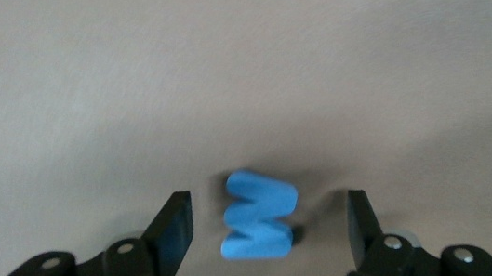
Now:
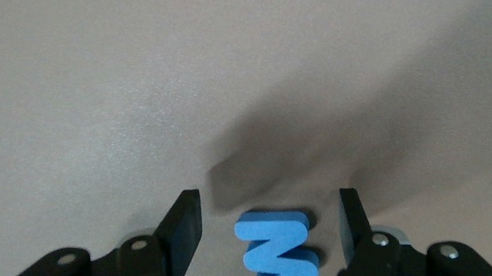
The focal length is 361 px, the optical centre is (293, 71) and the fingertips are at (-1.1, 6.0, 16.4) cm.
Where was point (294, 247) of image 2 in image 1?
[279, 216]
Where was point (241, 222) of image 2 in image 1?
[229, 179]
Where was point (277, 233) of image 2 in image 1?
[266, 198]
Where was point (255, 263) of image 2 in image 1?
[235, 221]
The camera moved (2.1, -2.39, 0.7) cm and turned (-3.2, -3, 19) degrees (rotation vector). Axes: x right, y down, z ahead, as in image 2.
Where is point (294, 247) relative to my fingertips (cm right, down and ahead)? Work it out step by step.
In image 1: (279, 216)
Lens distortion: small
Without the rotation = (279, 216) rotated by (3.2, 3, -19) degrees = (342, 187)
Shift in y = 187 - 247 = -60 px
Pixels from centre = 187 - 71 = 116 px
Depth = (focal length × move down - pixels from centre × move ahead) / shift = (361 × (-2.39) - 116 × 0.7) / (-60) = (-862.79 - 81.2) / (-60) = -943.99 / (-60) = 15.7 cm
Right of the camera = (x - centre x) × depth / focal length = (294 - 293) × 15.7 / 361 = 0.0 cm
Down from the camera = (y - centre y) × depth / focal length = (247 - 71) × 15.7 / 361 = 7.7 cm
From the fingertips = (right, down, depth) - fingertips = (0.0, 7.7, 15.7) - (-1.1, 6.0, 16.4) = (1.1, 1.7, -0.7) cm
Would closing now pinch that exact spot? maybe
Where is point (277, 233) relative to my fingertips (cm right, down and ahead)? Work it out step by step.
In image 1: (266, 198)
Lens distortion: small
Without the rotation = (266, 198) rotated by (3.2, 3, -19) degrees = (324, 175)
Shift in y = 175 - 233 = -58 px
Pixels from centre = 175 - 71 = 104 px
Depth = (focal length × move down - pixels from centre × move ahead) / shift = (361 × (-2.39) - 104 × 0.7) / (-58) = (-862.79 - 72.8) / (-58) = -935.59 / (-58) = 16.1 cm
Right of the camera = (x - centre x) × depth / focal length = (277 - 293) × 16.1 / 361 = -0.7 cm
Down from the camera = (y - centre y) × depth / focal length = (233 - 71) × 16.1 / 361 = 7.2 cm
From the fingertips = (right, down, depth) - fingertips = (-0.7, 7.2, 16.1) - (-1.1, 6.0, 16.4) = (0.4, 1.2, -0.3) cm
Would closing now pinch that exact spot? maybe
